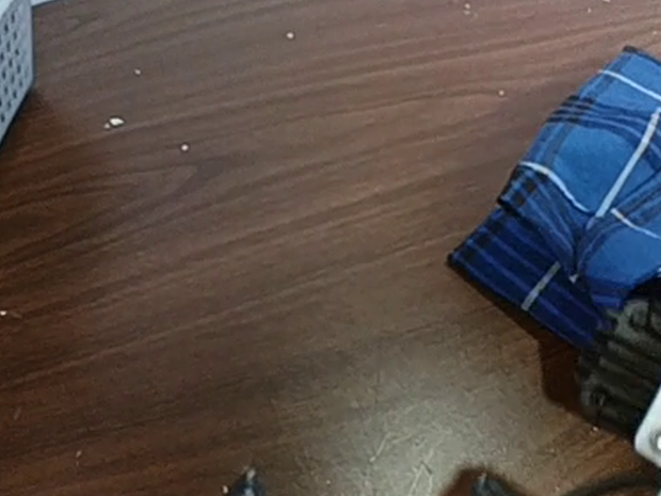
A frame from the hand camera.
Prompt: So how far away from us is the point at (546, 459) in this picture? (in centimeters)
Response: Approximately 25 cm

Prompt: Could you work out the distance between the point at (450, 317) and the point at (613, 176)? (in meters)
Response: Approximately 0.11 m

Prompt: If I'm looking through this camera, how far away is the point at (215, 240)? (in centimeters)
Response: Approximately 31 cm

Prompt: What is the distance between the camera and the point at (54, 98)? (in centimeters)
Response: Approximately 37 cm

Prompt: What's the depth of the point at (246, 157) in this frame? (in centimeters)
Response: Approximately 35 cm

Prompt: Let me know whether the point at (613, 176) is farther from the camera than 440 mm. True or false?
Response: False

